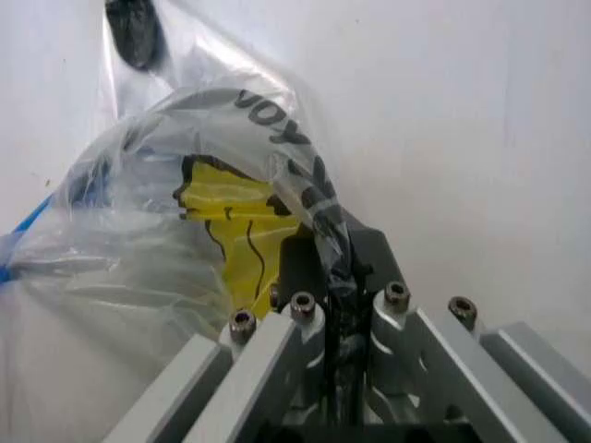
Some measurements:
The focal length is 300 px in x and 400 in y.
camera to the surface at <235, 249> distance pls The surface at <235, 249> sits 14.5 centimetres from the camera.
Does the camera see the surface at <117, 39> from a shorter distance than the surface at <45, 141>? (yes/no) yes
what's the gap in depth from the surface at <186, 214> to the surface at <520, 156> The depth offset of the surface at <520, 156> relative to the surface at <186, 214> is 18.0 centimetres.
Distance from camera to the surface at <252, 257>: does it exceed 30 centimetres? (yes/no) no
